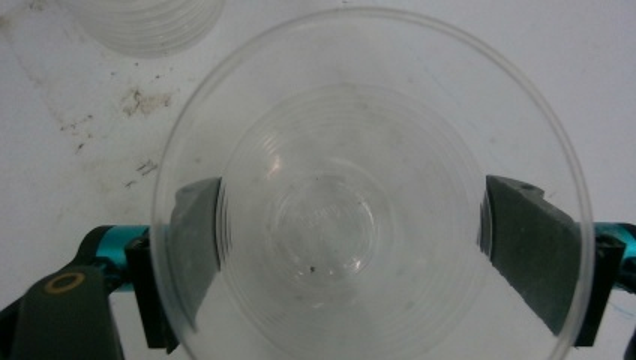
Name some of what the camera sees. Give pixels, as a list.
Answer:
- single clear cup [323, 218]

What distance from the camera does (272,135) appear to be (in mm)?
147

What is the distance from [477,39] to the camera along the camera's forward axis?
165 millimetres

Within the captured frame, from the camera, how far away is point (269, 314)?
132mm

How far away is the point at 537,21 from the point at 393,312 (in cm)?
16.7

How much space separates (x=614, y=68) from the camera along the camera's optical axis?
169mm

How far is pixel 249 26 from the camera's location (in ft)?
0.512

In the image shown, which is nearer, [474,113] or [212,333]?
[212,333]

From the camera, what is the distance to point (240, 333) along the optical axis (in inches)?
5.09

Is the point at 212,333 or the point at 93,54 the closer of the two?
the point at 212,333

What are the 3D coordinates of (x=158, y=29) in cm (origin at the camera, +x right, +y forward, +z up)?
(-6.6, 13.4, 6.2)

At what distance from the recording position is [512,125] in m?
0.158

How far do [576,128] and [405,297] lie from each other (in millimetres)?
121

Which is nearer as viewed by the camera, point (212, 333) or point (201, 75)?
point (212, 333)

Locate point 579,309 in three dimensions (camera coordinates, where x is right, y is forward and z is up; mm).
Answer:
(55, 68, -27)

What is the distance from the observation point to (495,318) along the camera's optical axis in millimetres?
139

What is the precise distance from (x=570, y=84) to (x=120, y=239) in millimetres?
206

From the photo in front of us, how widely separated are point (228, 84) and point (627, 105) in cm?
20.0
